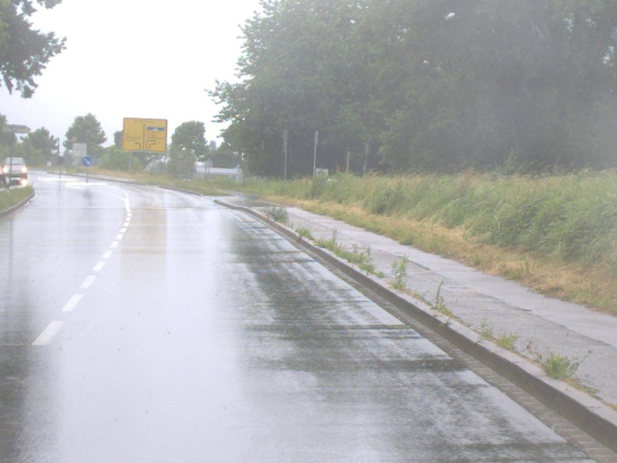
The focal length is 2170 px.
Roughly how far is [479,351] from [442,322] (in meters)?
3.09

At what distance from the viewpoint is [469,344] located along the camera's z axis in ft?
63.0

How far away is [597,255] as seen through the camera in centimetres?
2958

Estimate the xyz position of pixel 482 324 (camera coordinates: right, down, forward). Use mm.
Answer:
(1631, 864, 20369)

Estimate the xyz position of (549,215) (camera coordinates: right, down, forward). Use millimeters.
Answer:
(3932, -261, 35320)

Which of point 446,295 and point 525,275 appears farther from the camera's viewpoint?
point 525,275

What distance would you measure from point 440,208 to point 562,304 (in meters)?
26.6

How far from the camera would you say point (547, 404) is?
1477 centimetres

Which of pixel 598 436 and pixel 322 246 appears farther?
pixel 322 246

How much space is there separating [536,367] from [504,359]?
1.02m

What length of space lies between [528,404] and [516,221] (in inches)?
881

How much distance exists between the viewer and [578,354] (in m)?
17.4

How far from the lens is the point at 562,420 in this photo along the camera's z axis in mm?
13838

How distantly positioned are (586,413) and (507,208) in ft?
96.9

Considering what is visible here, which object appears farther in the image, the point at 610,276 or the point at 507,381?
the point at 610,276

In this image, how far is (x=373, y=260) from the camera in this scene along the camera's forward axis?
3291cm

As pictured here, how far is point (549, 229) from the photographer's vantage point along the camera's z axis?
115 feet

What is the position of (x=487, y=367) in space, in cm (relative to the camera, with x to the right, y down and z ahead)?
(146, 110, 1772)

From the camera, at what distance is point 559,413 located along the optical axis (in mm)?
14160

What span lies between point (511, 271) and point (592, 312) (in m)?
7.79

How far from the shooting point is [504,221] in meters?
40.6

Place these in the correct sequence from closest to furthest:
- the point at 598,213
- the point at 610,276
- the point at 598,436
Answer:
the point at 598,436 → the point at 610,276 → the point at 598,213

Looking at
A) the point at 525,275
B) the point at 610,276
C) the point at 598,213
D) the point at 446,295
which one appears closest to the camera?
the point at 446,295
